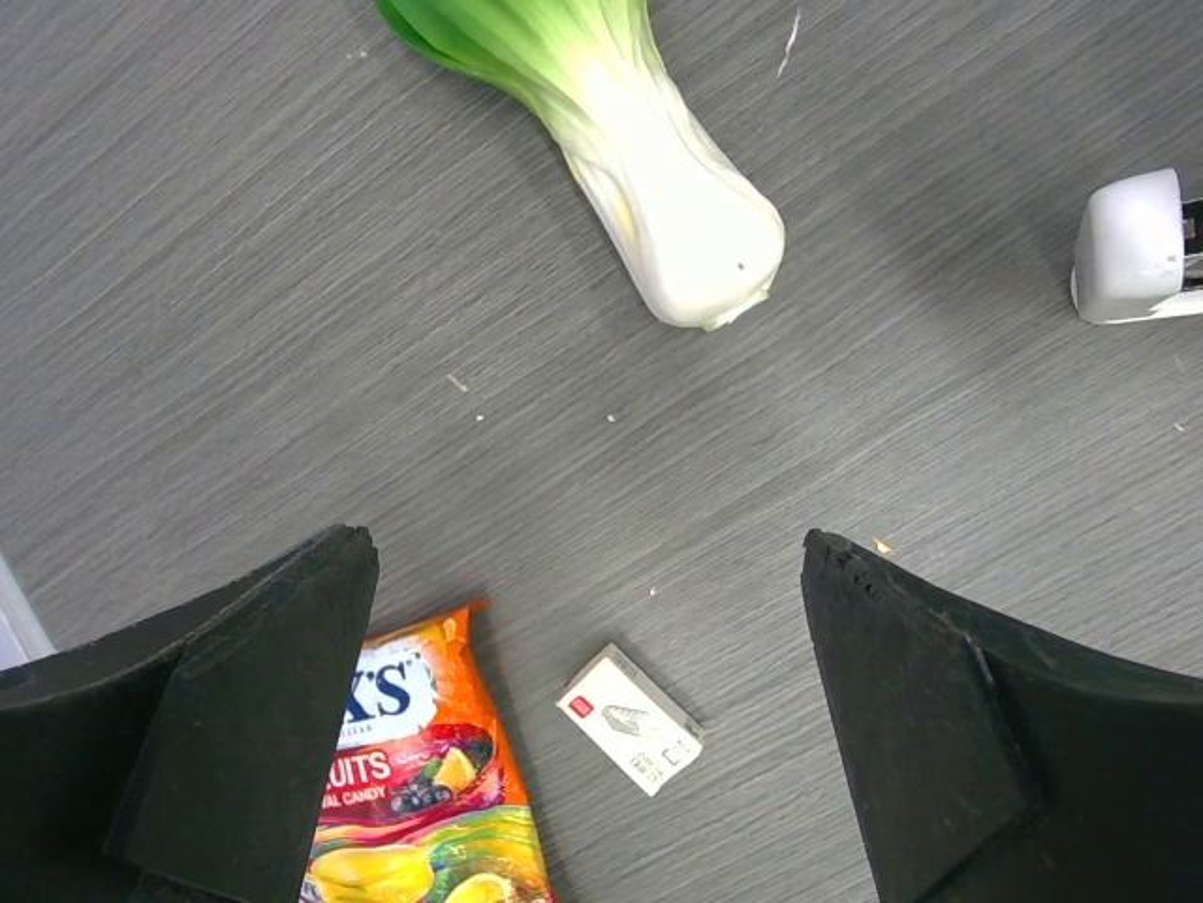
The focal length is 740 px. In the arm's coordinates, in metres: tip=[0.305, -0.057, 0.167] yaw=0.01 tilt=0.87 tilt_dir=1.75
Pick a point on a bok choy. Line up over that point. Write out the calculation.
Bok choy: at (700, 236)
Spot straight below the gripper: (662, 491)
Offset right in the picture ≈ 0.018 m
Offset up in the picture ≈ 0.087 m
Picture right, in the arm's axes = (cos(yaw), sin(yaw)) = (cos(0.01), sin(0.01)) = (1.000, 0.010)
Picture up, in the arm's axes = (-sin(yaw), cos(yaw)) = (-0.010, 1.000)
Move = offset right × picture right + offset up × picture up = 0.018 × (1.000, 0.010) + 0.087 × (-0.010, 1.000) = (0.017, 0.087) m
New position = tip + move = (0.305, -0.057) + (0.017, 0.087) = (0.322, 0.030) m
Length of the move = √(0.017² + 0.087²) = 0.089 m
Already lined up (within 0.02 m)? 0.089 ≥ 0.02, so no
